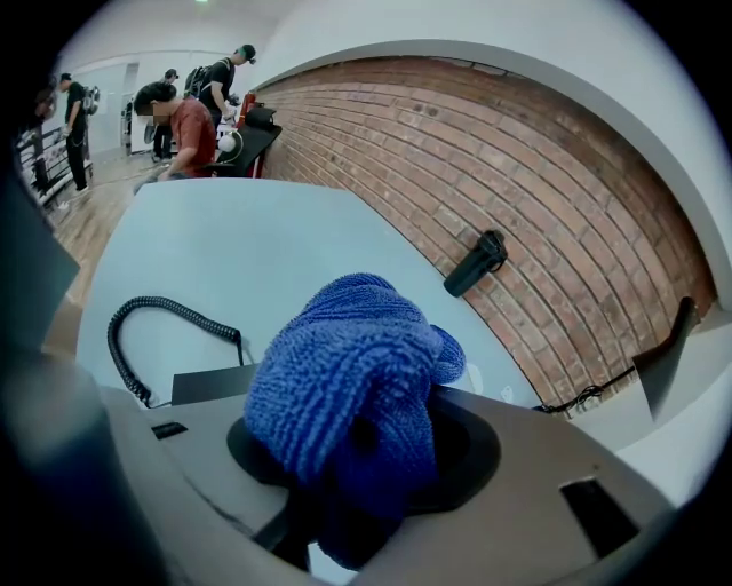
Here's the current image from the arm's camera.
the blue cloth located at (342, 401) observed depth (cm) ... 5.4
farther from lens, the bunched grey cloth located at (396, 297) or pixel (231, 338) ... bunched grey cloth not visible
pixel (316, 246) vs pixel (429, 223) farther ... pixel (429, 223)
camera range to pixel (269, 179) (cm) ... 150.3
